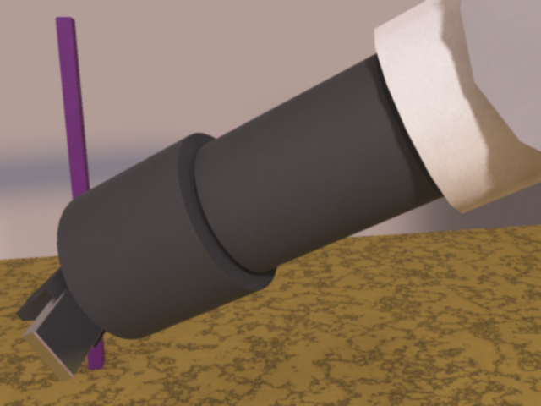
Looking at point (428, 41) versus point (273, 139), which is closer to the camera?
point (428, 41)

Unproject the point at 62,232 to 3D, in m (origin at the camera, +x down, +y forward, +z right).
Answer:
(0.011, 0.235, -0.075)

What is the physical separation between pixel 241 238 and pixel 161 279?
0.031 meters

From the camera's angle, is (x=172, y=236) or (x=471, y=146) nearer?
(x=471, y=146)

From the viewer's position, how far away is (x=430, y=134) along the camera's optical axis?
0.581 feet

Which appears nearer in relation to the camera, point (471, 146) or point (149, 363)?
point (471, 146)

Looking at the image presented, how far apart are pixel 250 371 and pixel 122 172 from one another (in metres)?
2.315

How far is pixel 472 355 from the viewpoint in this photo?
2.530 metres

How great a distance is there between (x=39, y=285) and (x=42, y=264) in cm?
45.0

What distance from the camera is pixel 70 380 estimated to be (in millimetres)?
2445

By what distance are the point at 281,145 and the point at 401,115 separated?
0.040 meters

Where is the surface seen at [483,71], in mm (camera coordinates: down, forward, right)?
(-33, 163, 53)

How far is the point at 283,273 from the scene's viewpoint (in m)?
3.671

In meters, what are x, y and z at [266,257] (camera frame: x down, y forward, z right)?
(0.018, 0.218, -0.001)

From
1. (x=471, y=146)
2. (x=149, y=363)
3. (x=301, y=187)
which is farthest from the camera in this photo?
(x=149, y=363)

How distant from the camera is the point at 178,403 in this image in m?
2.242

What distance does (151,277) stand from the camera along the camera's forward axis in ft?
0.719

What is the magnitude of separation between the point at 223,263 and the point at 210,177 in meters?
0.029

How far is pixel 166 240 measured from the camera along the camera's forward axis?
0.699ft

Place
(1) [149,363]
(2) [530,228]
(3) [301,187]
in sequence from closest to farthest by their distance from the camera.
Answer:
(3) [301,187] < (1) [149,363] < (2) [530,228]

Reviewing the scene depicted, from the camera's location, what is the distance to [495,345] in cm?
261.6

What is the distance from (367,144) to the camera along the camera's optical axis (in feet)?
0.622

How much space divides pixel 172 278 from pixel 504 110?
11.7cm
